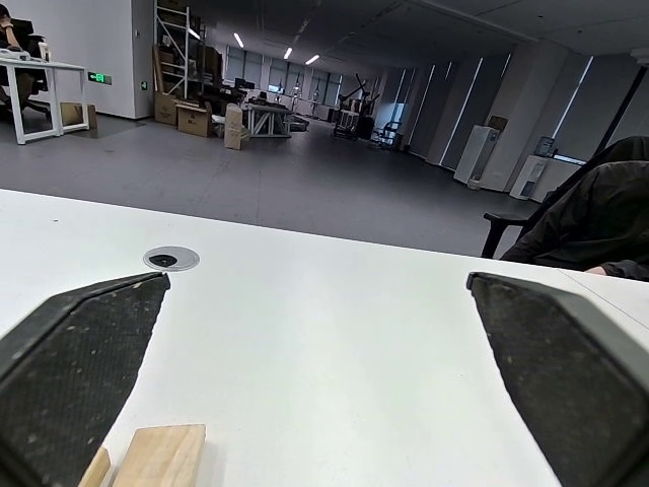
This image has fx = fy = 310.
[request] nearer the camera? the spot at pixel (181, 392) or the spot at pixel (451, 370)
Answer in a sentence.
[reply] I'd say the spot at pixel (181, 392).
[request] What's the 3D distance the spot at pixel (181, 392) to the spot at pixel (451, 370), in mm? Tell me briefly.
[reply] roughly 223 mm
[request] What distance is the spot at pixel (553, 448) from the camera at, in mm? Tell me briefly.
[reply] 59 mm.
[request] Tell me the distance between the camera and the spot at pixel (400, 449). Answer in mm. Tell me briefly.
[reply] 204 mm from the camera.
